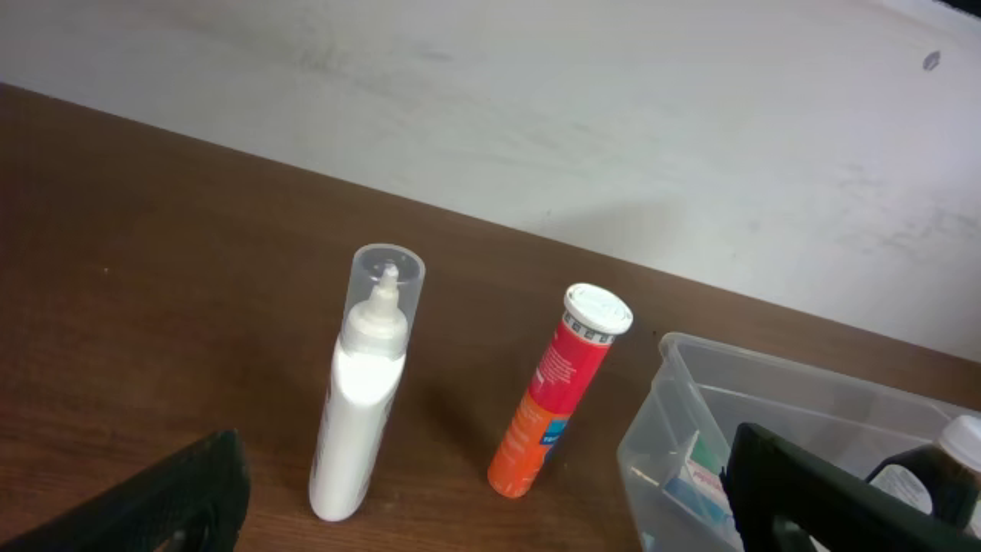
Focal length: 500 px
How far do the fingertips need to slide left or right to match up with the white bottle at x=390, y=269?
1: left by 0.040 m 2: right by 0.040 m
1
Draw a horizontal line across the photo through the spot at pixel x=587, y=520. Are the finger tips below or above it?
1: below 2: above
2
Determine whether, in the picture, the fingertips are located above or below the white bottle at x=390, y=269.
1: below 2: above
1
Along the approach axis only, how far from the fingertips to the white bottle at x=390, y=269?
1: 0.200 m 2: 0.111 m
2
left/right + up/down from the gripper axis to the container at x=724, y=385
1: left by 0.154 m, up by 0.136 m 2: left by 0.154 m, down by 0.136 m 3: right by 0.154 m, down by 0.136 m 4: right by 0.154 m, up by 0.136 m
3
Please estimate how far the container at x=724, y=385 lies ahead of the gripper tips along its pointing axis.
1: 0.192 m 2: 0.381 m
1
